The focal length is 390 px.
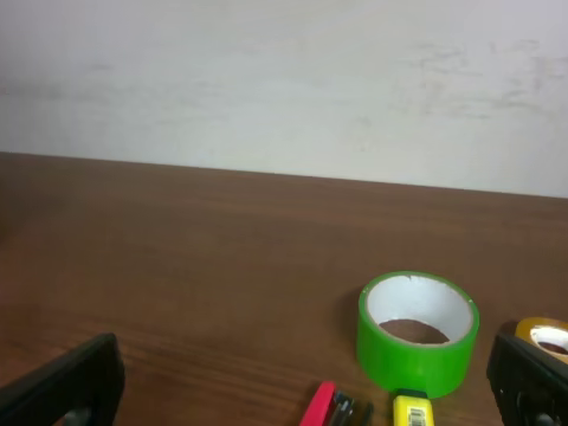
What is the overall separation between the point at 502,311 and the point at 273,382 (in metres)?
0.220

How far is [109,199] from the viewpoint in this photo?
605mm

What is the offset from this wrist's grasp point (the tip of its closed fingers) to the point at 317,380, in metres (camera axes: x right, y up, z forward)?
(0.020, -0.094, 0.199)

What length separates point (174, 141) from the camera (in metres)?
0.699

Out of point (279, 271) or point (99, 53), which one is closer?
point (279, 271)

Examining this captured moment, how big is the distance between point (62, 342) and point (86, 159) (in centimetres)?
52.2

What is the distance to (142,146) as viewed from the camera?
0.725 metres

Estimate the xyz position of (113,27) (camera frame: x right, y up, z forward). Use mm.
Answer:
(-274, 299, 633)

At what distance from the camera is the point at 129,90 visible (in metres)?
0.679

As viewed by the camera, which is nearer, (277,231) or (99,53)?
(277,231)

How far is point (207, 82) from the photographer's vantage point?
62.8cm

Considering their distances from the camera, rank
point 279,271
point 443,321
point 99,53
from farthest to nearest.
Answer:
point 99,53 > point 279,271 > point 443,321

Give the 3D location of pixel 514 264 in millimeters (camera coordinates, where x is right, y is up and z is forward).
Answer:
(255, -57, 407)

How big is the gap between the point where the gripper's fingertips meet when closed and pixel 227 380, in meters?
0.231

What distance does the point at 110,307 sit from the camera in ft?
1.265

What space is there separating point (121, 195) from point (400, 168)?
440 mm

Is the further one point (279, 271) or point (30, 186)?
point (30, 186)

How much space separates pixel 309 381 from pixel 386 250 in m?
0.201

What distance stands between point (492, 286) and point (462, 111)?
272mm

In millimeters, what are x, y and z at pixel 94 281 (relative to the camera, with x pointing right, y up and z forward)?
(-203, -73, 425)

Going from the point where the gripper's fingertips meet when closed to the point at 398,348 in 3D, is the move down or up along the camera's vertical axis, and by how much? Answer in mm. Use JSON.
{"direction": "down", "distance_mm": 58}

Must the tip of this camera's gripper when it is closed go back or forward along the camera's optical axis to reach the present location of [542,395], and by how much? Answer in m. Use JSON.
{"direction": "back", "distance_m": 0.023}

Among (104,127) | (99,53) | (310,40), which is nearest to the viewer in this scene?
(310,40)

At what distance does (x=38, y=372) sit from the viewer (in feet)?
0.243

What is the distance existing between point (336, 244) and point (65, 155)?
61.5 cm

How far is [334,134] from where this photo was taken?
603 millimetres

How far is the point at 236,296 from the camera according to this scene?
389mm
